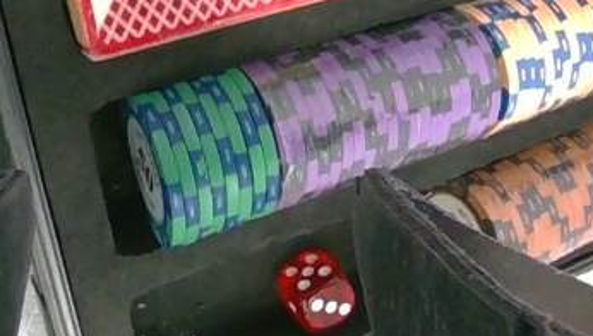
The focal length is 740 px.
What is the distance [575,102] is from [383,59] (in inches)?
3.35

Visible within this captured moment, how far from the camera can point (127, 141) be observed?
0.174 metres

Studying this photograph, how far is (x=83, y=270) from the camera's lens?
0.177 metres

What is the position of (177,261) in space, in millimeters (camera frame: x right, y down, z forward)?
(-31, 24, 190)

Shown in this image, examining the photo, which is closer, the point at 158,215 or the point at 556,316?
the point at 556,316

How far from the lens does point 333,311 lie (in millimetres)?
230

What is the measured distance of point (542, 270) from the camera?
0.100m

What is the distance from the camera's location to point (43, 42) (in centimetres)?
15.4

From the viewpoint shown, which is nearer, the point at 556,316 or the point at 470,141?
the point at 556,316

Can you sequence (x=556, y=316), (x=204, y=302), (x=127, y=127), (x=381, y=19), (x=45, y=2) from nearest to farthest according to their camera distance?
(x=556, y=316), (x=45, y=2), (x=127, y=127), (x=381, y=19), (x=204, y=302)

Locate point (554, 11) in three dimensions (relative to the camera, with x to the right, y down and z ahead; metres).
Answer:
(0.071, -0.044, 0.212)

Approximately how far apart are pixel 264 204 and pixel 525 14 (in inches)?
3.61

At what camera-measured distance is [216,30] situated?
0.566 ft

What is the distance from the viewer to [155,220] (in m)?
0.176

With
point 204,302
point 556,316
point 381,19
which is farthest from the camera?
point 204,302

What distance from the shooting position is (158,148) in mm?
164

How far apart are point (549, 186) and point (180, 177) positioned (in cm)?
12.2

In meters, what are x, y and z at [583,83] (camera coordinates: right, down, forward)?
(0.080, -0.025, 0.220)

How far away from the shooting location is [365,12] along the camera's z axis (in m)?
0.193

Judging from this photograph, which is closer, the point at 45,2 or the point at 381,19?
the point at 45,2

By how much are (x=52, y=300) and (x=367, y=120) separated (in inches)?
3.46

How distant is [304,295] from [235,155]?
7.2cm

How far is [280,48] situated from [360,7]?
0.025 meters
